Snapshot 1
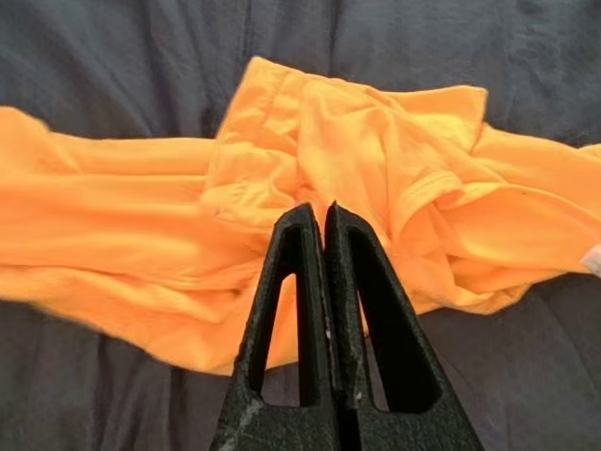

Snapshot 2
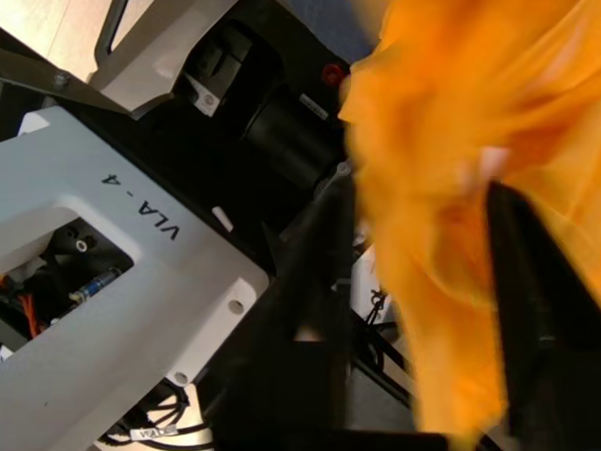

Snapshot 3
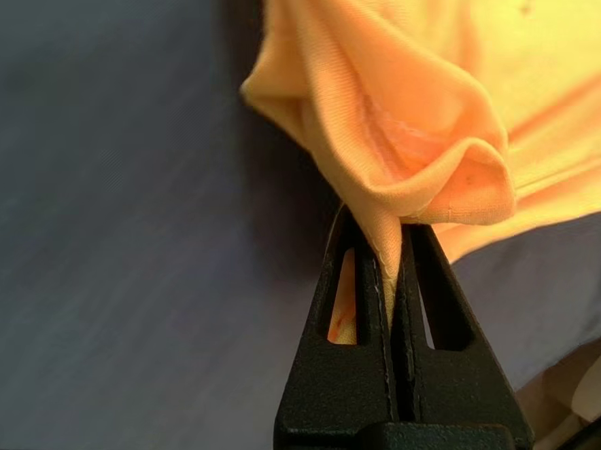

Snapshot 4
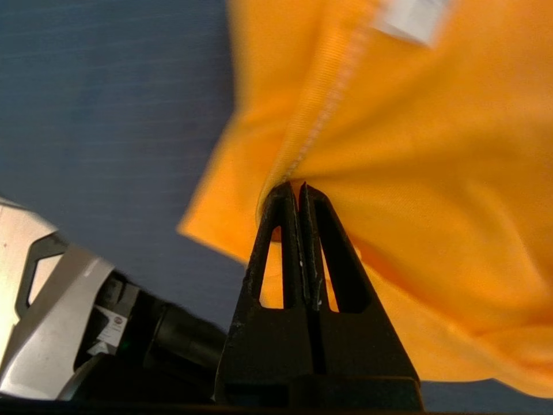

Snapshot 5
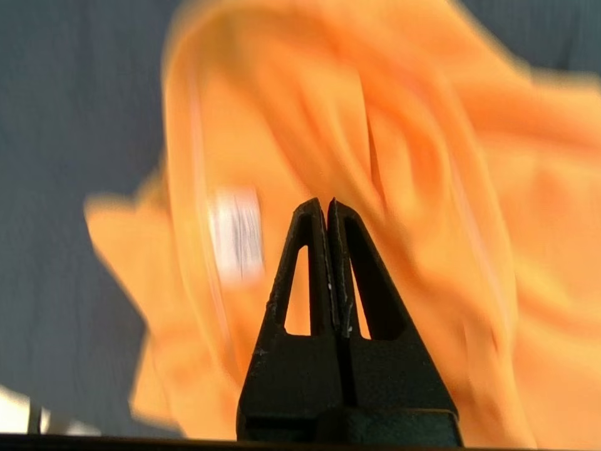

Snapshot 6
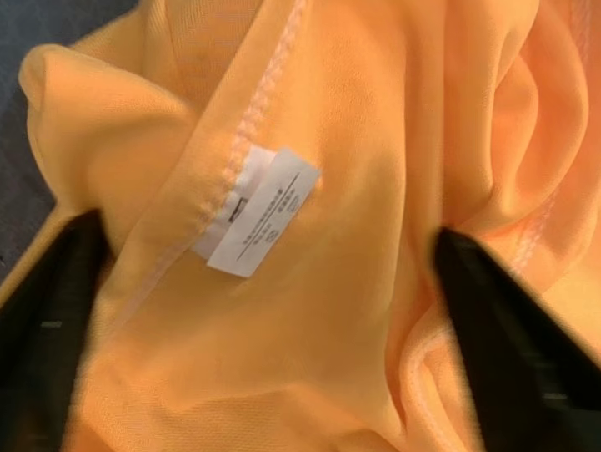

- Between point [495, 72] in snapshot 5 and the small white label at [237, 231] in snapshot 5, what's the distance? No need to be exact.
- The Euclidean distance from point [495, 72] in snapshot 5 to the small white label at [237, 231] in snapshot 5 measures 0.12 meters.
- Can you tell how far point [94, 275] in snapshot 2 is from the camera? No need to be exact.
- Point [94, 275] in snapshot 2 lies at roughly 0.44 meters from the camera.
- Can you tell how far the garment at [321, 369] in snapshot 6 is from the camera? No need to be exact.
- The z-distance from the camera to the garment at [321, 369] in snapshot 6 is 0.12 meters.
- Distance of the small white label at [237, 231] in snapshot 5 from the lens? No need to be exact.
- The z-distance from the camera to the small white label at [237, 231] in snapshot 5 is 0.17 meters.
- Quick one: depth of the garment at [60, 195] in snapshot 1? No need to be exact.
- Along the camera's viewing axis, the garment at [60, 195] in snapshot 1 is 0.37 meters out.
